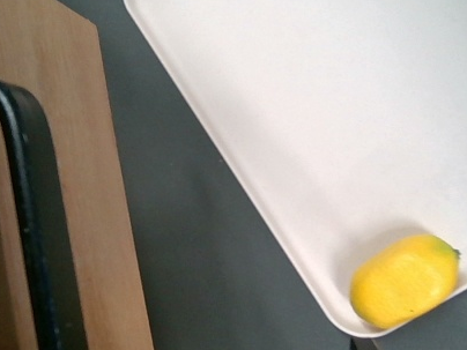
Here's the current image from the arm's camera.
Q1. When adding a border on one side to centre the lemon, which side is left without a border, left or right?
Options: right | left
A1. left

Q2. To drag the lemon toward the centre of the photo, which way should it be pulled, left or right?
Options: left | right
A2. left

